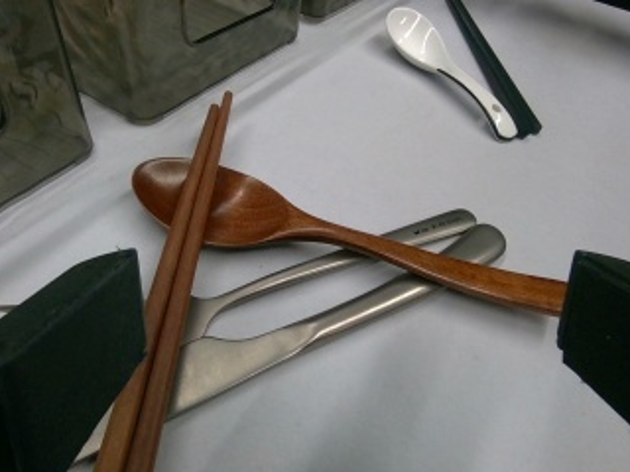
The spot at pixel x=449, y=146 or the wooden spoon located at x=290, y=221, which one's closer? Looking at the wooden spoon located at x=290, y=221 and the spot at pixel x=449, y=146, the camera sits closer to the wooden spoon located at x=290, y=221.
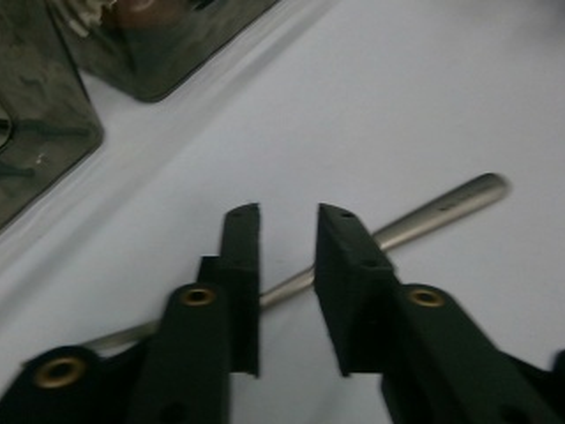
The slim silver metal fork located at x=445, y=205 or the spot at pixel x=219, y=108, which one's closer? Looking at the spot at pixel x=219, y=108 and the slim silver metal fork located at x=445, y=205, the camera sits closer to the slim silver metal fork located at x=445, y=205.
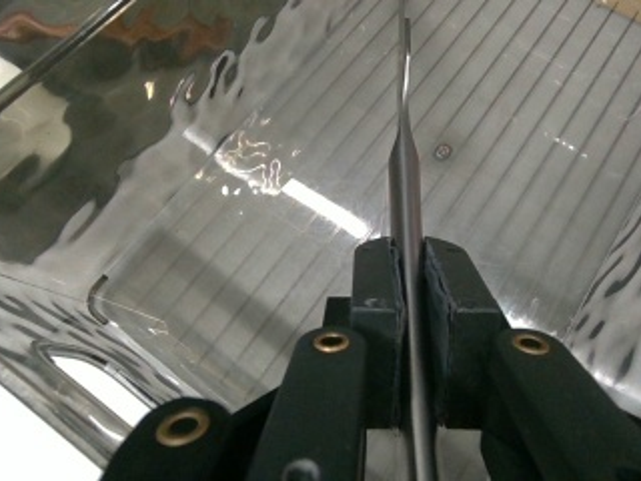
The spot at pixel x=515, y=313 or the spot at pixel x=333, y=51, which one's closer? Looking at the spot at pixel x=333, y=51 and the spot at pixel x=515, y=313, the camera sits closer to the spot at pixel x=515, y=313.
